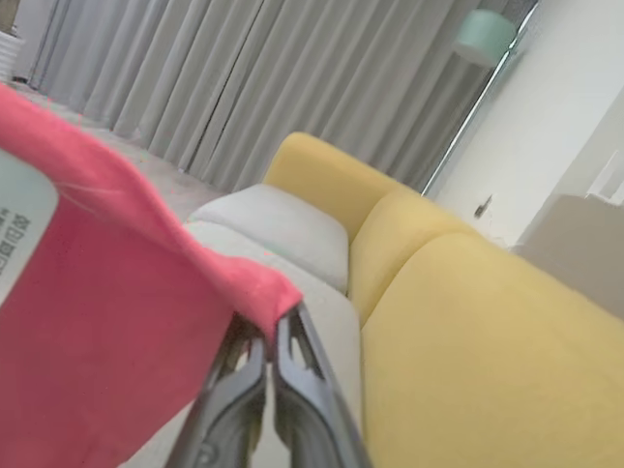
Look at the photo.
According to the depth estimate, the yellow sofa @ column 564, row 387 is 0.47 m from the camera.
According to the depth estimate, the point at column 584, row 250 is 1.16 m from the camera.
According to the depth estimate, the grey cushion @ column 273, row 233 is 1.56 m from the camera.
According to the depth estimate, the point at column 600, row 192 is 1.37 m from the camera.
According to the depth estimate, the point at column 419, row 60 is 3.24 m from the camera.
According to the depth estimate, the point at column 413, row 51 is 3.23 m from the camera.
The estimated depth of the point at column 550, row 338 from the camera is 0.56 m.
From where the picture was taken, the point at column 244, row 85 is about 3.33 m away.
